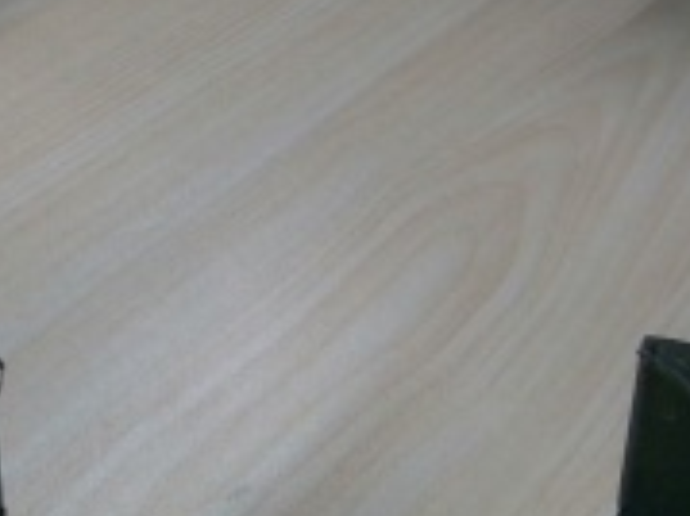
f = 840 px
Input: Between pixel <82, 336> and pixel <1, 202>, what's the distance? In cm, please.
Output: 4.0
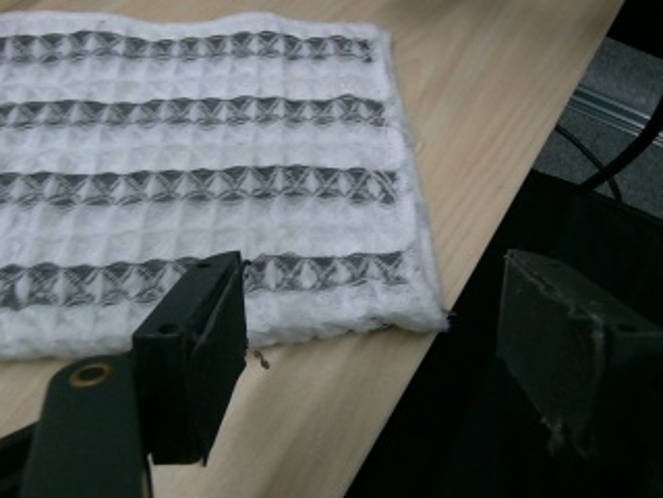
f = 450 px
Input: Between pixel <25, 409> and pixel <614, 148>, what's the distance? In cm, please.
Output: 128.8
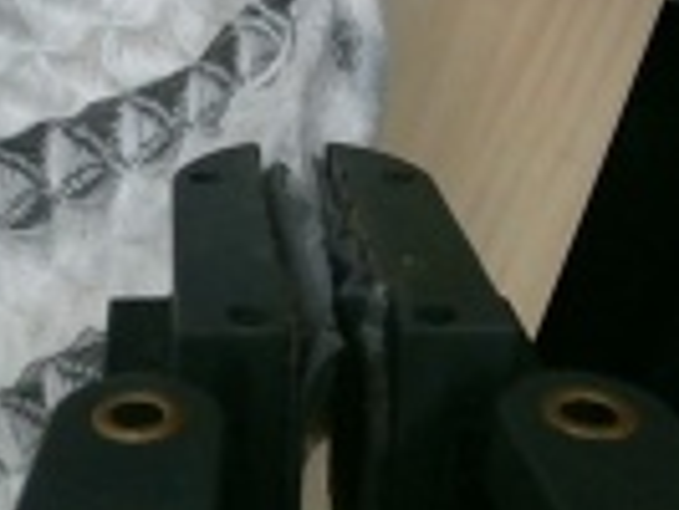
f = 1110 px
Input: Between pixel <497, 12> and pixel <28, 242>, what's the distance? In cm, please.
Output: 9.1
